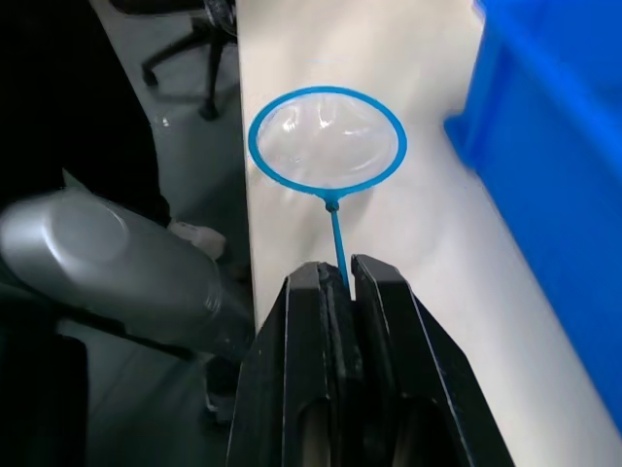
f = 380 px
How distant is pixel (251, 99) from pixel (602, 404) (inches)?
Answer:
10.7
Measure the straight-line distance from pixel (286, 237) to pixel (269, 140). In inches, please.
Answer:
2.3
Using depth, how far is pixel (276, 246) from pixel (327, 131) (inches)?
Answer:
2.7
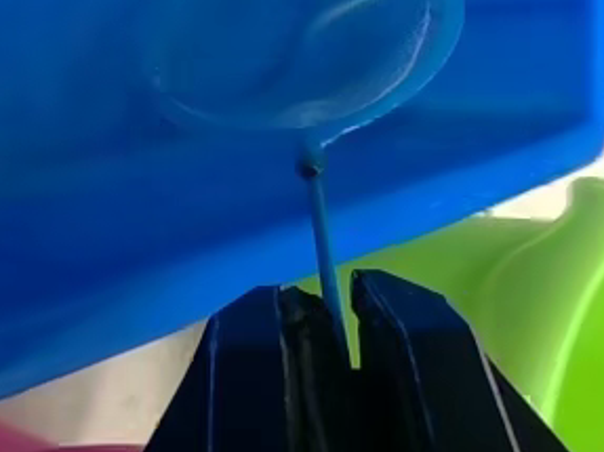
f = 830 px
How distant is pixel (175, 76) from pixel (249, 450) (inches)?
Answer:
5.6
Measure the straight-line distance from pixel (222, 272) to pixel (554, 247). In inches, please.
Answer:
3.9
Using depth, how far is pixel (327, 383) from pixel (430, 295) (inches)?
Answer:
0.6
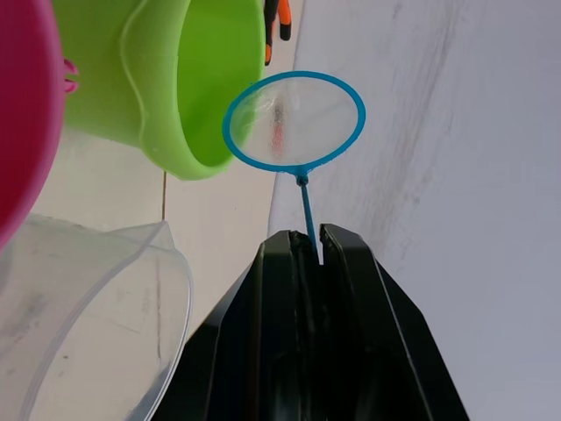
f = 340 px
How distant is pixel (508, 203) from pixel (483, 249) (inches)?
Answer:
3.4
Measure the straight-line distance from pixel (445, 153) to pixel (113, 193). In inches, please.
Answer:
20.0
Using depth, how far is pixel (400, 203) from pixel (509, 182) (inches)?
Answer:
6.7
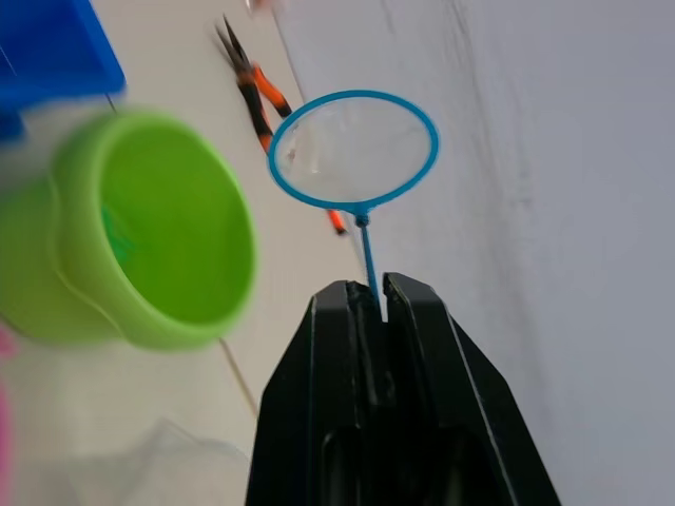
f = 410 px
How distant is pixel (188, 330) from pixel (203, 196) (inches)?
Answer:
3.2
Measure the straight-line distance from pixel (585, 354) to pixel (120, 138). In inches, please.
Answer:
26.3
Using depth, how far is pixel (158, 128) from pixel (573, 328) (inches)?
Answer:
24.2
